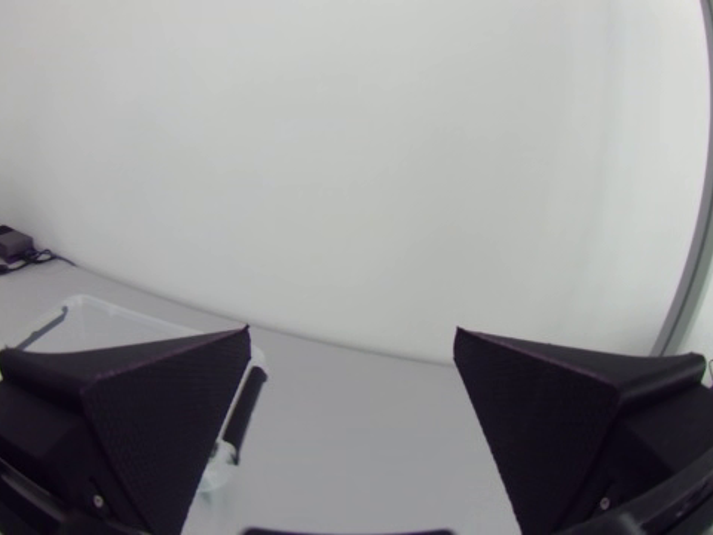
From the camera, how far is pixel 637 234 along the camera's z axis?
62.1cm

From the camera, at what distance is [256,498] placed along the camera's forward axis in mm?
333

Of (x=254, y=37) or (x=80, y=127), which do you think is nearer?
(x=254, y=37)

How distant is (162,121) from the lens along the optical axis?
0.603 metres

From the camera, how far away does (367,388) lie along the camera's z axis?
0.607 m

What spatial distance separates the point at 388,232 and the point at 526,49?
19.28 inches

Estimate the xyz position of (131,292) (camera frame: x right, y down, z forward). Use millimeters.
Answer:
(-561, 68, 709)

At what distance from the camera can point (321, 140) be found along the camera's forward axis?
1.995 feet

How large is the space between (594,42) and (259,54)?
2.448 feet

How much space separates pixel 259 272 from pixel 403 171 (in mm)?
361

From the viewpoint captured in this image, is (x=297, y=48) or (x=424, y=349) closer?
(x=297, y=48)

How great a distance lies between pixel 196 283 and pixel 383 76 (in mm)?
597

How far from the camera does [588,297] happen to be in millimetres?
678

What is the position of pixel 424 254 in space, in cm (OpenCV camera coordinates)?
(13.5, -2.5, 66.7)

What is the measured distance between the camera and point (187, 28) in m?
0.535

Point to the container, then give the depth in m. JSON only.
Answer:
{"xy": [103, 315], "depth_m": 0.343}

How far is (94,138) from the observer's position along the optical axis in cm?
61.7

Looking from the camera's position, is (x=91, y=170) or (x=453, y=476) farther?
(x=91, y=170)
